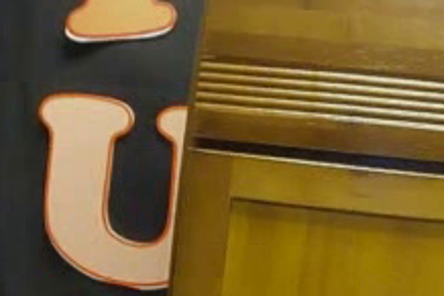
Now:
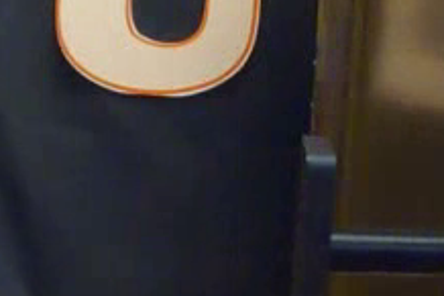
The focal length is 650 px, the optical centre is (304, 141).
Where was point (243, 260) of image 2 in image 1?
out of view
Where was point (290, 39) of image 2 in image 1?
hidden
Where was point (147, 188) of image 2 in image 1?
out of view
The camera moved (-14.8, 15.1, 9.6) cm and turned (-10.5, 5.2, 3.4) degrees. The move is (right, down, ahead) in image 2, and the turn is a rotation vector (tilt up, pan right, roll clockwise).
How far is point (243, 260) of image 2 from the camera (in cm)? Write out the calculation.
Same point in image 1: out of view, so can't triangulate
Depth by eye ≈ 89.9 cm
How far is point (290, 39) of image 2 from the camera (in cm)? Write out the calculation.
Same point in image 1: hidden, so can't triangulate
Depth by eye ≈ 83.2 cm
